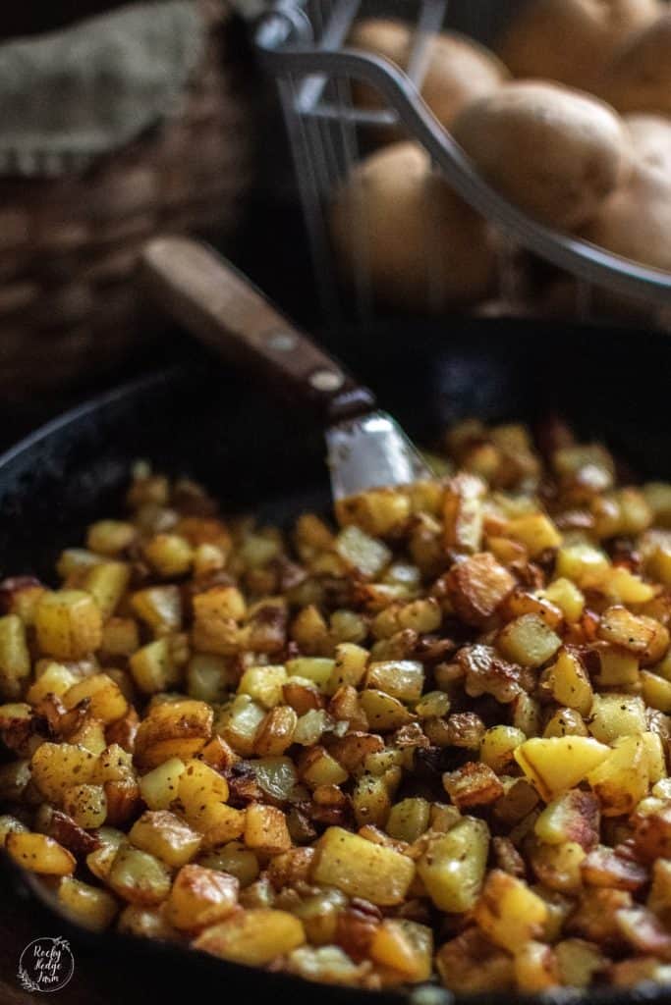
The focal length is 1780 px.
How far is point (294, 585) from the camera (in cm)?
61.2
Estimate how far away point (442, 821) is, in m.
0.505
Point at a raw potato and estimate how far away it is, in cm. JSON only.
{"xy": [546, 150], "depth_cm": 67.6}
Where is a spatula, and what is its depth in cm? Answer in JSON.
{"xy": [281, 362], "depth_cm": 63.2}
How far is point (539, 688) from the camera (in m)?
0.539
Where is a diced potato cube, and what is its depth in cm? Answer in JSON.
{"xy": [252, 936], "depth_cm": 45.8}
